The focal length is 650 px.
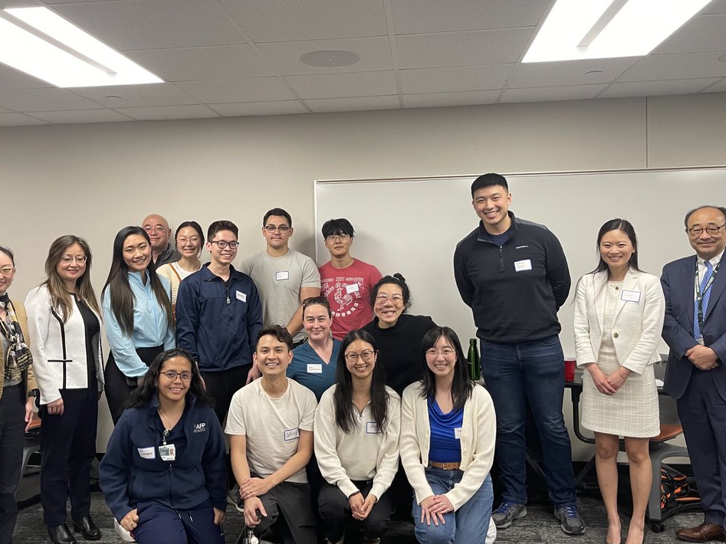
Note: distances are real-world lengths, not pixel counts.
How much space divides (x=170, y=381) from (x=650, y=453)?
2435 millimetres

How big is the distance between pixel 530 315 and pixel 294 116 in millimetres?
2139

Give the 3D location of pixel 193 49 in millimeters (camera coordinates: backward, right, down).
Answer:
(-2864, -764, -1004)

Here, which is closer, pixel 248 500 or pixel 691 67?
pixel 248 500

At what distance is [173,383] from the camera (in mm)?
2789

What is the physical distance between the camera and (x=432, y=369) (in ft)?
9.91

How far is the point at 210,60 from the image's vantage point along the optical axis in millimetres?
3036

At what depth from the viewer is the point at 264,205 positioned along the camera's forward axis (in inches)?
175

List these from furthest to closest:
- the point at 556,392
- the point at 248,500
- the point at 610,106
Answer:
the point at 610,106
the point at 556,392
the point at 248,500

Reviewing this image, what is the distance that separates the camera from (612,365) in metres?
3.04

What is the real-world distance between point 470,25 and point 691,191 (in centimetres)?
229

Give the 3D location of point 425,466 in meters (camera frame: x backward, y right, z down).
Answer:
(-3.03, 0.29, 0.89)

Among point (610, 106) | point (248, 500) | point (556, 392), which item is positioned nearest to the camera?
point (248, 500)

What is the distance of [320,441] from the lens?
118 inches

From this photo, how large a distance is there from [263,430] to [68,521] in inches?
52.2

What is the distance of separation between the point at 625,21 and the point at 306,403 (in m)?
2.23

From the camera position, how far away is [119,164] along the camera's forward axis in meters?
4.51

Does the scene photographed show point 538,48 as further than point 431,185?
No

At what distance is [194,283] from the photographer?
3467 millimetres

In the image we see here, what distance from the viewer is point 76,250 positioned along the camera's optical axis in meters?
2.94

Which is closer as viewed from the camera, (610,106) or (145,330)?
(145,330)

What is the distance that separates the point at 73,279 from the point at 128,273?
34 cm

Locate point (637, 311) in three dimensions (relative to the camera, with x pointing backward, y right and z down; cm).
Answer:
(-298, 123, 18)
